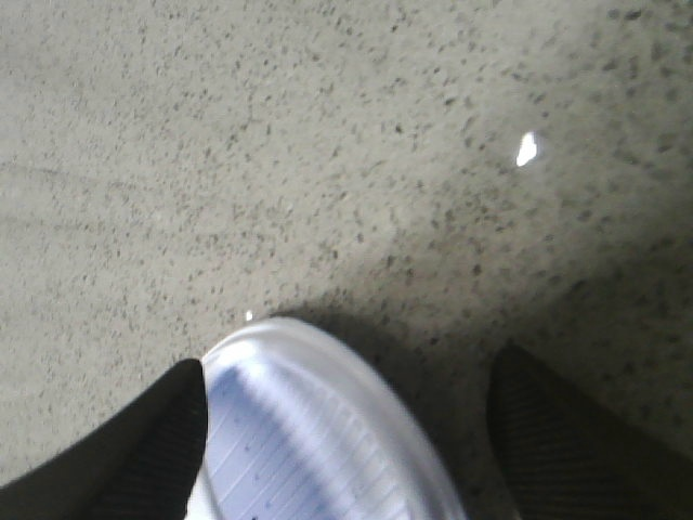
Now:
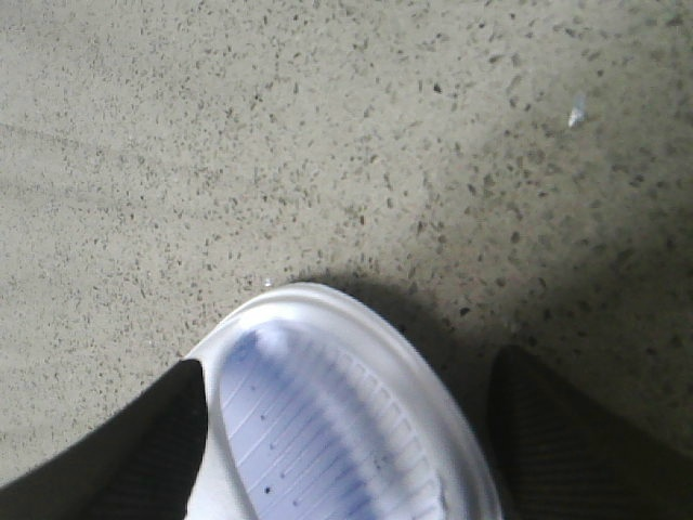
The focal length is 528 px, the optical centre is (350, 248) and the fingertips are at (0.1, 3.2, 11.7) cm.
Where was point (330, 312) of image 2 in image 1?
[304, 348]
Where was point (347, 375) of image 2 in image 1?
[322, 408]
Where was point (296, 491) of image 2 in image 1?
out of view
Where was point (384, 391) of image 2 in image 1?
[357, 424]
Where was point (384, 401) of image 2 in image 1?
[357, 434]
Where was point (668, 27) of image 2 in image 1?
[604, 72]
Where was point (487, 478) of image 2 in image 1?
[455, 505]
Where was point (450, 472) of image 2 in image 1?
[419, 502]
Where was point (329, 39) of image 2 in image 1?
[298, 83]
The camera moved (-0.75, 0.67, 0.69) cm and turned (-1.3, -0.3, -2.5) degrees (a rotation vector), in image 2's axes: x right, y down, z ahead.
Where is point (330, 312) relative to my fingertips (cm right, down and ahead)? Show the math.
Match in image 1: (304, 348)
Lens distortion: small
Without the rotation = (304, 348) rotated by (1.3, 0.3, 2.5) degrees = (303, 334)
Shift in x = 303 - 330 = -27 px
Pixels from centre = 303 - 350 = -47 px
Depth = (focal length * move right - pixels from centre * move ahead) / shift = (528 * (-0.75) - (-47) * 0.69) / (-27) = (-396 - (-32.43)) / (-27) = -363.57 / (-27) = 13.5 cm
Right of the camera = (x - centre x) * depth / focal length = (330 - 350) * 13.5 / 528 = -0.5 cm
Down from the camera = (y - centre y) * depth / focal length = (312 - 248) * 13.5 / 528 = 1.6 cm
Offset = (right, down, depth) - fingertips = (-0.5, 1.6, 13.5) - (0.1, 3.2, 11.7) = (-0.6, -1.6, 1.8) cm
Would the fingertips close on that exact spot? no
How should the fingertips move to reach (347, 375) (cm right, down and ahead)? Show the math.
Match in image 1: (322, 408)
Lens distortion: small
Without the rotation = (322, 408) rotated by (1.3, 0.3, 2.5) degrees = (318, 394)
Shift in x = 318 - 347 = -29 px
Pixels from centre = 318 - 350 = -32 px
Depth = (focal length * move right - pixels from centre * move ahead) / shift = (528 * (-0.75) - (-32) * 0.69) / (-29) = (-396 - (-22.08)) / (-29) = -373.92 / (-29) = 12.9 cm
Right of the camera = (x - centre x) * depth / focal length = (347 - 350) * 12.9 / 528 = -0.1 cm
Down from the camera = (y - centre y) * depth / focal length = (375 - 248) * 12.9 / 528 = 3.1 cm
Offset = (right, down, depth) - fingertips = (-0.1, 3.1, 12.9) - (0.1, 3.2, 11.7) = (-0.2, -0.1, 1.2) cm
Would the fingertips close on that exact spot? maybe
